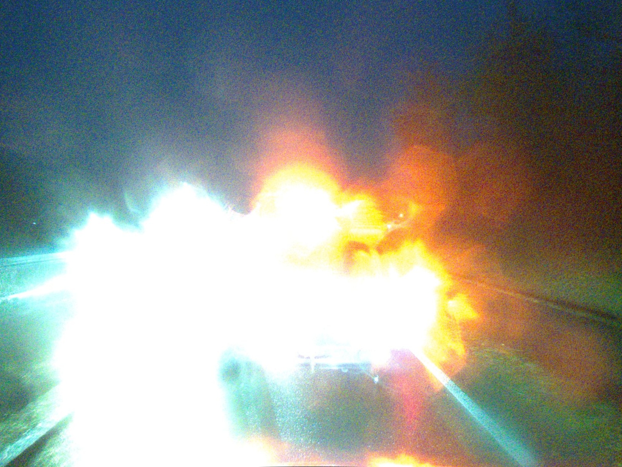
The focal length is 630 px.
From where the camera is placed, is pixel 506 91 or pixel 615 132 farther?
pixel 506 91

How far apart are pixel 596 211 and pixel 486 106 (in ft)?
28.4

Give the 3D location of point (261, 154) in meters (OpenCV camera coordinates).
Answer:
(-0.41, -0.63, 5.20)

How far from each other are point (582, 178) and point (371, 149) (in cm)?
1633

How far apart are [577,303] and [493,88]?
38.1 ft

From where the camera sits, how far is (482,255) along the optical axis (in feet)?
84.7

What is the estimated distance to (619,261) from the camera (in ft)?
51.1

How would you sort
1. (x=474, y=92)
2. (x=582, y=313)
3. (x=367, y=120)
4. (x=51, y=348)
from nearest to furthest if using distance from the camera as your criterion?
(x=367, y=120), (x=51, y=348), (x=582, y=313), (x=474, y=92)

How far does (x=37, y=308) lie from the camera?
11564mm

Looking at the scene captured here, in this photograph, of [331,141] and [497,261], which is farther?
[497,261]

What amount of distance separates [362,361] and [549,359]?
2.88 metres

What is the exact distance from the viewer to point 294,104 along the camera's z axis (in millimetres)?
5323

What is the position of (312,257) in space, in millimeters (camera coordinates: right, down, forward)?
(14, 190, 5278)

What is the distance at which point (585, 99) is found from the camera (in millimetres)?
20487

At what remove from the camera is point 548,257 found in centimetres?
1949

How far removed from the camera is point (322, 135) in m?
5.17

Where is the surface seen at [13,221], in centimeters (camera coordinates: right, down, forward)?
(-1774, -69, 3741)

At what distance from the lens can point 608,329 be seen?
375 inches

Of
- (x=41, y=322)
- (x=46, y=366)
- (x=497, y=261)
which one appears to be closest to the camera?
(x=46, y=366)

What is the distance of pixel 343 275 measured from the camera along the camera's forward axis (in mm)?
5270

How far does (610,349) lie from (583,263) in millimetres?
10136

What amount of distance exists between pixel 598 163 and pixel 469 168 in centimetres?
1324

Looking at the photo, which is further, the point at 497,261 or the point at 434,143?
the point at 434,143
